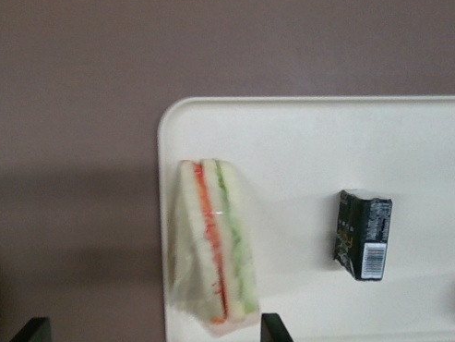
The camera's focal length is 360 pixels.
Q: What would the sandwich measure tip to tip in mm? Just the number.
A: 180
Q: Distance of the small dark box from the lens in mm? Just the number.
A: 302
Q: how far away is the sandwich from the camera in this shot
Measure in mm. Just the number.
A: 292
